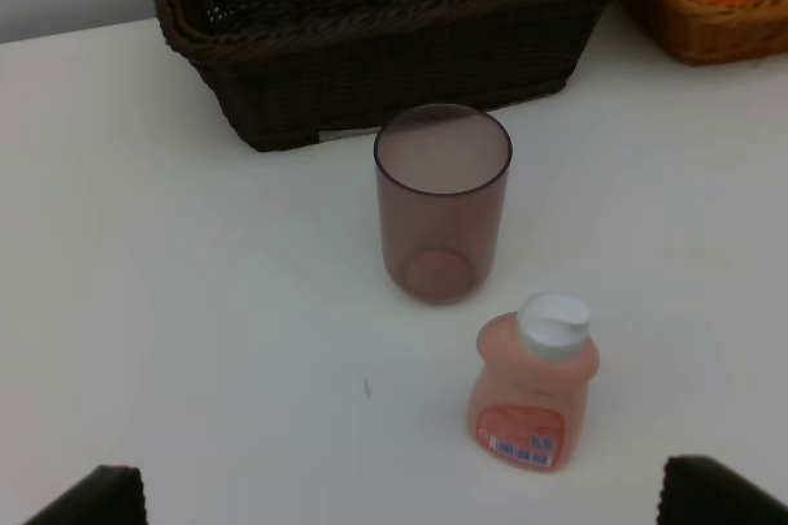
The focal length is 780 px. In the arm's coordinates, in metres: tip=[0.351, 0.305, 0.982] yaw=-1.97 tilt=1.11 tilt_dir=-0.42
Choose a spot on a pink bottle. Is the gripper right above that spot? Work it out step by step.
Pink bottle: pixel (531, 394)
Spot straight below the gripper: below the picture
Gap right in the picture ≈ 0.069 m
Gap up in the picture ≈ 0.129 m
Picture right, in the arm's axes = (cos(yaw), sin(yaw)) = (cos(-1.97), sin(-1.97)) = (-0.389, -0.921)
Picture up, in the arm's axes = (-sin(yaw), cos(yaw)) = (0.921, -0.389)
Move = gap right · picture right + gap up · picture up = 0.069 · (-0.389, -0.921) + 0.129 · (0.921, -0.389) = (0.092, -0.114) m
New position = tip + move = (0.351, 0.305) + (0.092, -0.114) = (0.443, 0.191) m
Length of the move = √(0.092² + (-0.114)²) = 0.146 m
Lined up (within 0.02 m)? 0.146 ≥ 0.02, so no
